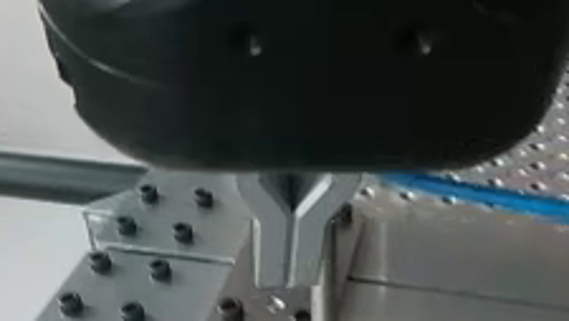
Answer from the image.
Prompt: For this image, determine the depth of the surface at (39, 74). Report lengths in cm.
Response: Approx. 182.9 centimeters.

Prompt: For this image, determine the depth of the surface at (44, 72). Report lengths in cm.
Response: Approx. 182.4 centimeters.

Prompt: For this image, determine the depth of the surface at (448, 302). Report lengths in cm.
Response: Approx. 31.9 centimeters.

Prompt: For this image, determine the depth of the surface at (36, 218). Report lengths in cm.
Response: Approx. 166.9 centimeters.

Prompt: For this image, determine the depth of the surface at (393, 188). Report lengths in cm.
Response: Approx. 39.7 centimeters.

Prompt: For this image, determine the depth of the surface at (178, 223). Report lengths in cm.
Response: Approx. 37.0 centimeters.

